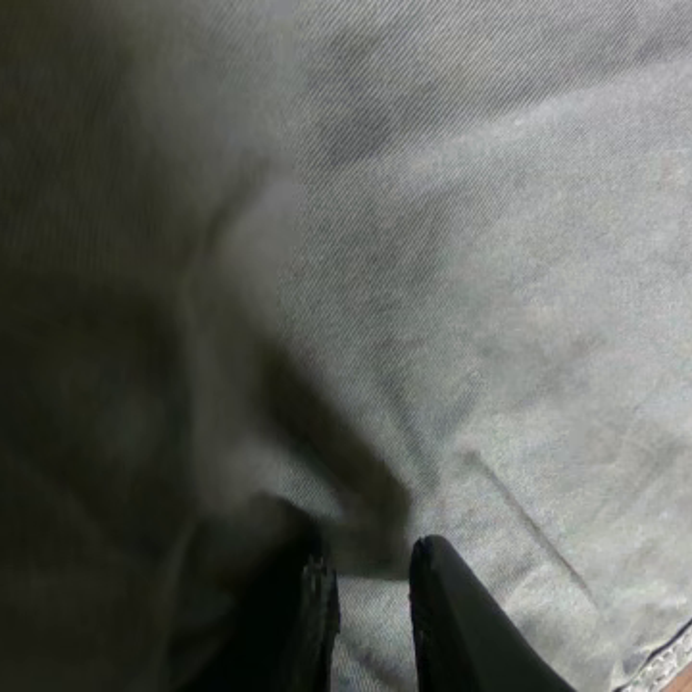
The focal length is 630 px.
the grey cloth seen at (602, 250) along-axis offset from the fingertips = 0.032 meters
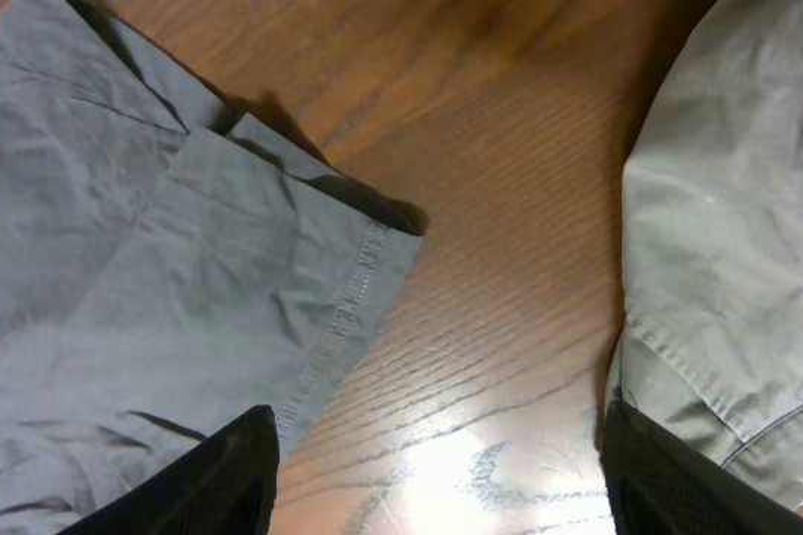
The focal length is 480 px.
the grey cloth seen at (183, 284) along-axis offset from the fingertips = 0.185 meters
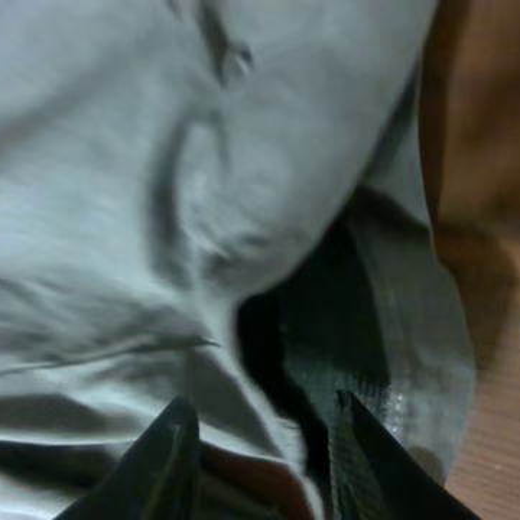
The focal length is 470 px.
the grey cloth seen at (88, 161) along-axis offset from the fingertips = 0.077 meters
